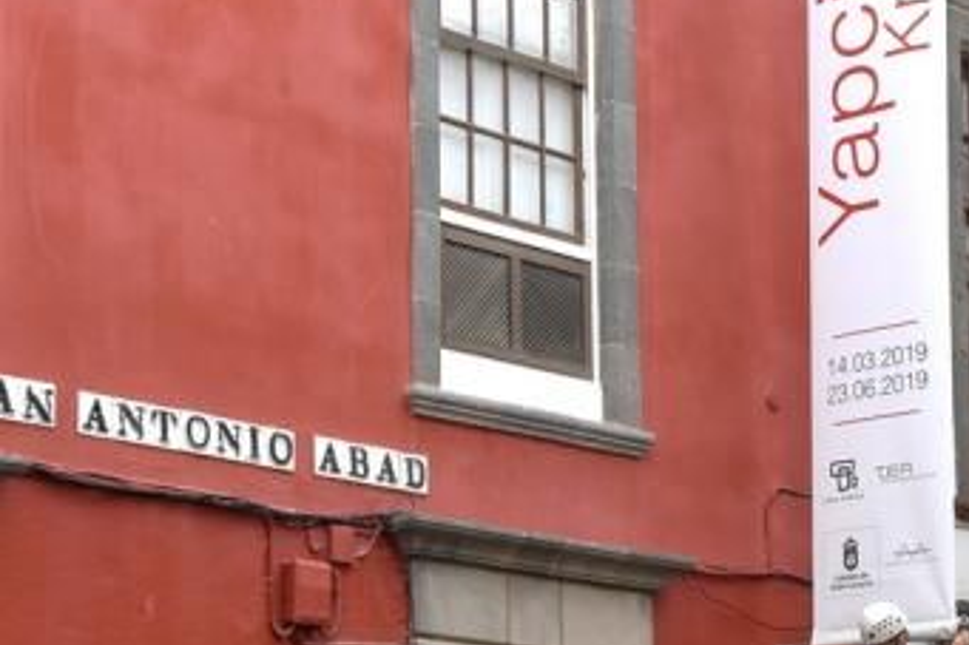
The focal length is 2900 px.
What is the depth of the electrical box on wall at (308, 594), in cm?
1193.0
